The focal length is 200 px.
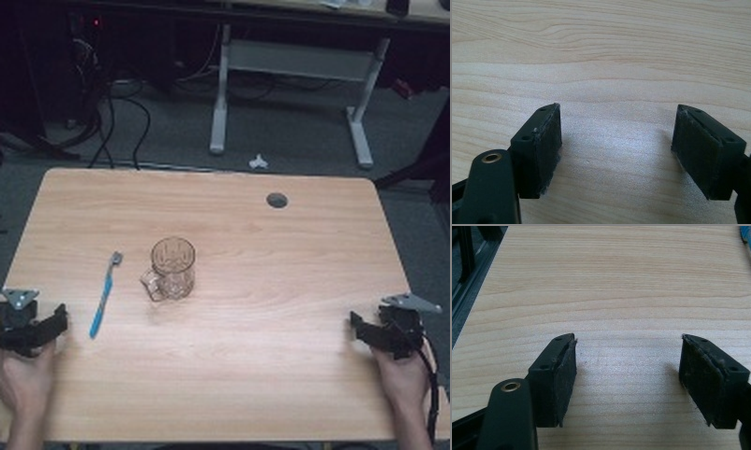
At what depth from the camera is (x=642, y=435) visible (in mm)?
92

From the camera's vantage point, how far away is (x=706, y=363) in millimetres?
72

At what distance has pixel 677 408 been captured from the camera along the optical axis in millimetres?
97

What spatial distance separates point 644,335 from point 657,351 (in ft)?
0.040

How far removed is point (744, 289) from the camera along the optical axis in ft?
0.442

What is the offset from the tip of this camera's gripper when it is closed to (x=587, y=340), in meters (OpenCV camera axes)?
(-0.022, -0.006, 0.005)

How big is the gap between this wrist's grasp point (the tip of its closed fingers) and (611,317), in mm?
26

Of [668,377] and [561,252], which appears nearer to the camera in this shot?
[668,377]

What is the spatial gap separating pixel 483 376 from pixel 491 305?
0.049 metres

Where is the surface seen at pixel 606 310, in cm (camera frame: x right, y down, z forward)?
(0.3, -1.8, 12.9)

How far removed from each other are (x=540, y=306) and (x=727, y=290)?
126 millimetres

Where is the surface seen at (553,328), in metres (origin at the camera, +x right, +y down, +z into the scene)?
(-0.029, -0.006, 0.123)

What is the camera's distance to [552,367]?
6.8cm

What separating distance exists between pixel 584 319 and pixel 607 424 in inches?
2.43

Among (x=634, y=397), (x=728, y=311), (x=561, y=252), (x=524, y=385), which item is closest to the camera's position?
(x=524, y=385)

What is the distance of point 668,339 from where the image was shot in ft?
0.384

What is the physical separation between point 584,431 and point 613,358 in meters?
0.040

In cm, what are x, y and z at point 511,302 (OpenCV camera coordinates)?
(-5.9, -2.3, 13.4)

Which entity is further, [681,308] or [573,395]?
[681,308]

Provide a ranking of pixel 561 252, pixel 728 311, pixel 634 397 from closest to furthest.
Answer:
1. pixel 634 397
2. pixel 728 311
3. pixel 561 252

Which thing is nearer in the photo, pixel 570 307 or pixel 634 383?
pixel 634 383

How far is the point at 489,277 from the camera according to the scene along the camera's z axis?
14.7 centimetres

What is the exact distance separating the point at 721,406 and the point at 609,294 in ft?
0.308

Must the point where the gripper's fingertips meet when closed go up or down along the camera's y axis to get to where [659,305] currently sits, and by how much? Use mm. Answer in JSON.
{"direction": "up", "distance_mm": 28}

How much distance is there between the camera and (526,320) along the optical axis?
0.416 ft

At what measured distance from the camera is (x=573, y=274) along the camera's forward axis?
14.7 centimetres

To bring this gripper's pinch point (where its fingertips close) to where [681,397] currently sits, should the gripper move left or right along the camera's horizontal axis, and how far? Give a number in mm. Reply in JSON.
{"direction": "right", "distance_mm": 26}
